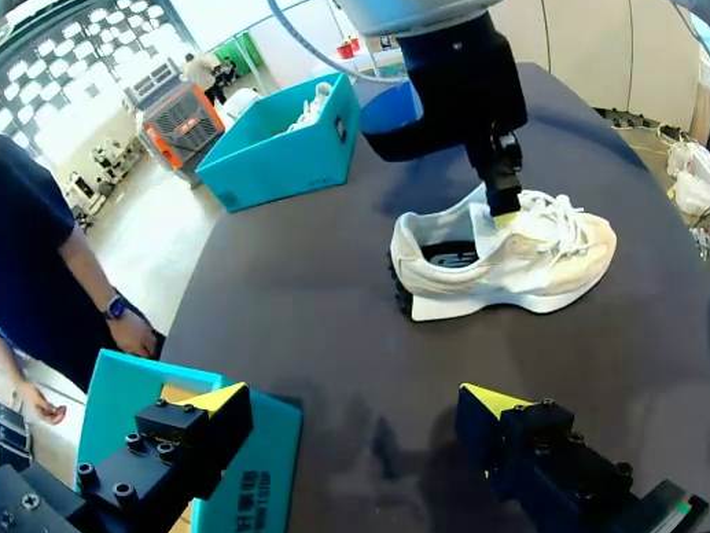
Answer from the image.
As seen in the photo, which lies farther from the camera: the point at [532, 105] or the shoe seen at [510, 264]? the point at [532, 105]
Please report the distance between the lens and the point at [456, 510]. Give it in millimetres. 195 mm
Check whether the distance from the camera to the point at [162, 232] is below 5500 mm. yes
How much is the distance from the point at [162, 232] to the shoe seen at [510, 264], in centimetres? 335.8 cm
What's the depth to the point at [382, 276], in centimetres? 39.2 cm
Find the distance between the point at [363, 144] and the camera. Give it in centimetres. 62.2 cm
